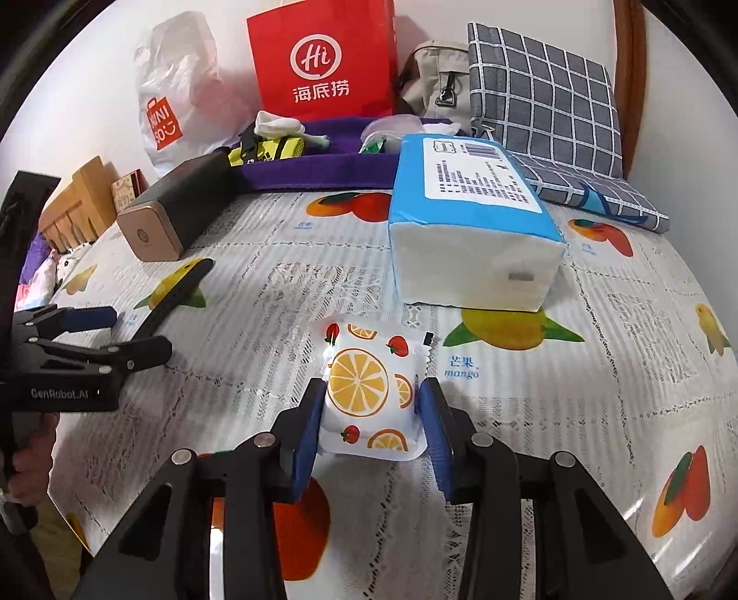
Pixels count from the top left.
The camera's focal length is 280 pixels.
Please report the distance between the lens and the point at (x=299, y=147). 11.4 in
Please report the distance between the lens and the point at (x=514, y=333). 5.7 in
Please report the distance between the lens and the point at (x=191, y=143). 13.9 in
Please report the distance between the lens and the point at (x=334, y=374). 4.6 in
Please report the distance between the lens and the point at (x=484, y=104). 11.0 in
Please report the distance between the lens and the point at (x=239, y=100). 14.3 in
